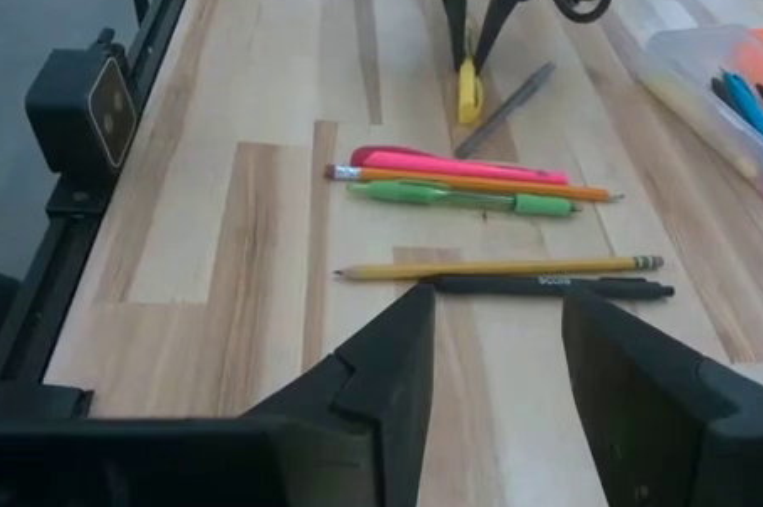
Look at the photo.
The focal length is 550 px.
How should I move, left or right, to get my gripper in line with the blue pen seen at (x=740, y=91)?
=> The lateral correction needed for the blue pen seen at (x=740, y=91) is to the right.
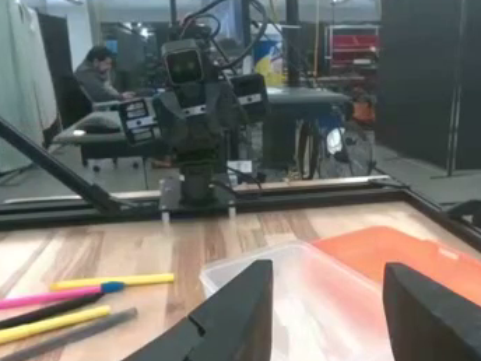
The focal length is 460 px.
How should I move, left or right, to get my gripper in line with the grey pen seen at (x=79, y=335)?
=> The lateral correction needed for the grey pen seen at (x=79, y=335) is to the left.
